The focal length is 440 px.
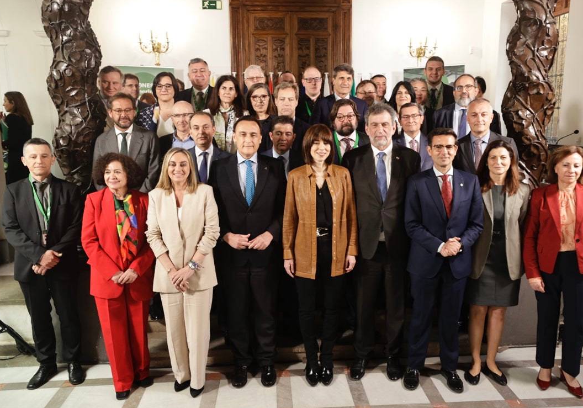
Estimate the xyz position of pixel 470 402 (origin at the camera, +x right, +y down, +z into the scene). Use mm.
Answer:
(1235, 1370, 3032)

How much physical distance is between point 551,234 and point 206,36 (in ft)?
23.4

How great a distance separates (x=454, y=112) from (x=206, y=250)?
107 inches

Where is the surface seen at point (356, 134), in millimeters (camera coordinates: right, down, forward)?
(533, -563, 3562)

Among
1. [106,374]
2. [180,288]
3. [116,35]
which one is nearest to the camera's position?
[180,288]

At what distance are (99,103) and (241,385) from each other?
104 inches

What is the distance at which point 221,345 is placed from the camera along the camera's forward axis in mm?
3638

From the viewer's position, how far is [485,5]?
348 inches

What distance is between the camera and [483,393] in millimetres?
3126

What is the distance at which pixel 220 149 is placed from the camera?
3.51 meters

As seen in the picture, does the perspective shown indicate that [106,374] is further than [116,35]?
No

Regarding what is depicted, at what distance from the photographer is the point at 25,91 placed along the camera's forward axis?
23.3 feet

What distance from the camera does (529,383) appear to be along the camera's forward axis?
10.7ft

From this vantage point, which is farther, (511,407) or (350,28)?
(350,28)

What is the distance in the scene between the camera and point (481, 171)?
3098 mm

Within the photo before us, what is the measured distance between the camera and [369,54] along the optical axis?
28.6 feet

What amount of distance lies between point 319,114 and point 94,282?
2394 millimetres

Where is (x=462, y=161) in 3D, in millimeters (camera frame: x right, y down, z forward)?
(1338, -333, 3420)

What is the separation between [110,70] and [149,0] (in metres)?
4.28

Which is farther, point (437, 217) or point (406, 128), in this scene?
point (406, 128)

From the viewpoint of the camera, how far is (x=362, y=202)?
3104 mm

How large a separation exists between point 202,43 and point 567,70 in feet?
19.7

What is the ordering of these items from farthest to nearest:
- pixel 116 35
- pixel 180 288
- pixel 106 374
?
pixel 116 35, pixel 106 374, pixel 180 288
